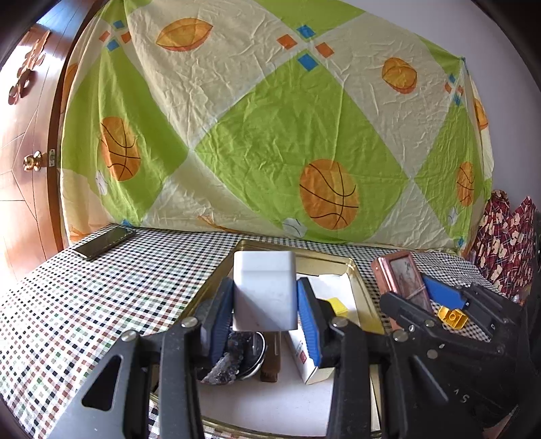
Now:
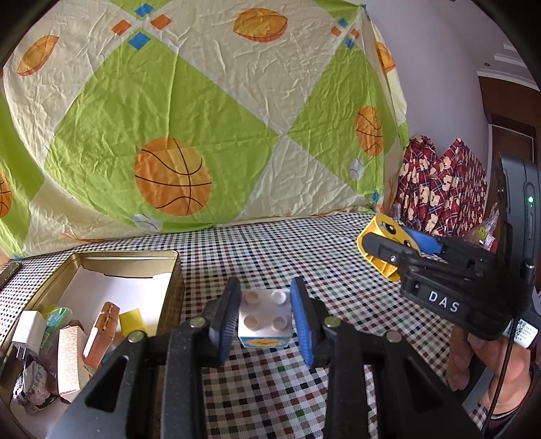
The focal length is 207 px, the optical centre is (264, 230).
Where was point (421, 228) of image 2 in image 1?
[487, 277]
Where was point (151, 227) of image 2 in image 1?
[295, 232]
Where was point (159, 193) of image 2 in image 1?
[317, 205]
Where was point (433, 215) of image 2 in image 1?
[499, 266]
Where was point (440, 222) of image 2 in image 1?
[502, 274]
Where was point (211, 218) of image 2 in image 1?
[348, 236]
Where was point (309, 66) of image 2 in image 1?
[431, 121]
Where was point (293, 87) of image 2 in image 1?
[421, 140]
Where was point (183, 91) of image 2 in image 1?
[348, 124]
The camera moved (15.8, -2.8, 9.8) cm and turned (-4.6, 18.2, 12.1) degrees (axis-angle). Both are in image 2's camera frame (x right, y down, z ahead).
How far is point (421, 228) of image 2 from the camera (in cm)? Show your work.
Same point in image 1: (487, 277)
Lens distortion: too large to triangulate
Depth ~ 63.7 cm
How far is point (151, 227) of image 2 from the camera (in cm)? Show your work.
Same point in image 1: (295, 232)
Lens distortion: too large to triangulate
Depth ~ 39.8 cm
